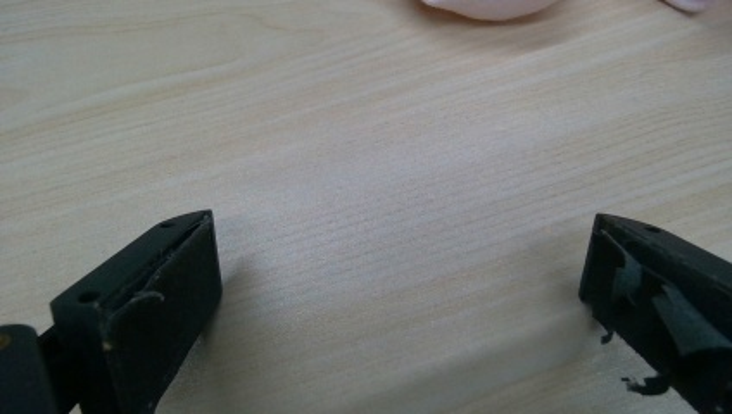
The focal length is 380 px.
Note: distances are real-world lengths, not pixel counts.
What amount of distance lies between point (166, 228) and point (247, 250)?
0.093 feet

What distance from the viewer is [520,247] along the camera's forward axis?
102 millimetres

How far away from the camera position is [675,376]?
6.3 cm

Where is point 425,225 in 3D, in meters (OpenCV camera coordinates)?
(0.017, 0.005, 0.105)

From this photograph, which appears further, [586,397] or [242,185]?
[242,185]

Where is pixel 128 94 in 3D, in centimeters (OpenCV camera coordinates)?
(-8.1, -3.9, 12.7)

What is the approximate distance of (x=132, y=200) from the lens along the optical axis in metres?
0.11

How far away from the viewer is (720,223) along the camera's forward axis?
0.342ft

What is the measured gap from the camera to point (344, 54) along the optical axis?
0.439 feet

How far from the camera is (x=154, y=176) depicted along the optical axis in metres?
0.11

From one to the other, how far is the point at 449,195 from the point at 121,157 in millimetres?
101

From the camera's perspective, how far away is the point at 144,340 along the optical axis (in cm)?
6.1

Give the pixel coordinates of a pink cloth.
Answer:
(487, 9)

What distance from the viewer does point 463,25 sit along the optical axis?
0.14 meters

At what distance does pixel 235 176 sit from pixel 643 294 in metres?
0.10

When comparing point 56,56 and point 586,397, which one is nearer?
point 586,397
